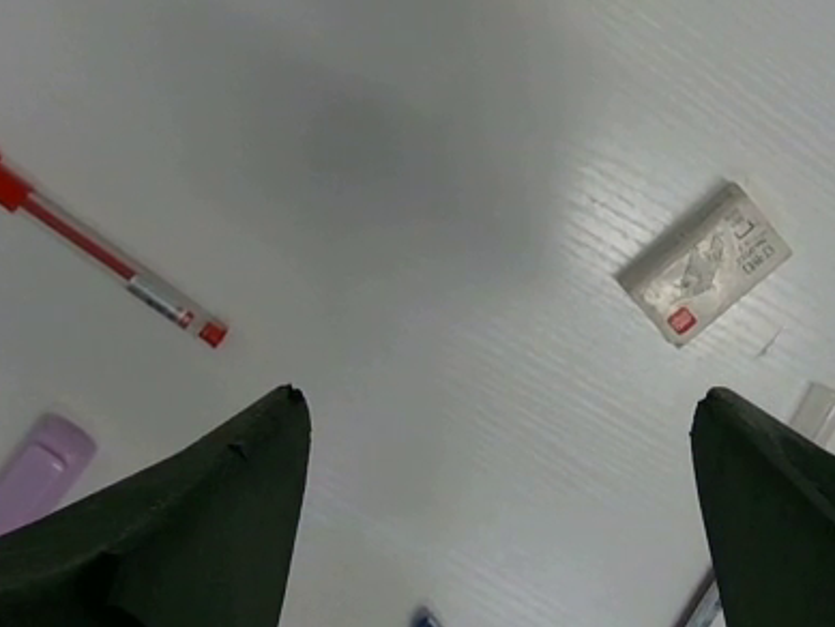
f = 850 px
1. If you number the objects in this photo along a horizontal line so that the small white eraser block at x=722, y=248 gets a larger number than the lilac marker at x=54, y=454, do you start counting from the left or right? Format: JSON
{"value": "left"}
2. In a mirror-image copy of this picture, where would the lilac marker at x=54, y=454 be relative to the small white eraser block at x=722, y=248: right or left? Format: JSON
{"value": "right"}
3. Calling sorted(objects, key=lambda o: o.y) on pixel coordinates with y pointing down, which is last, the small white eraser block at x=722, y=248 or the lilac marker at x=54, y=454? Format: JSON
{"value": "the lilac marker"}
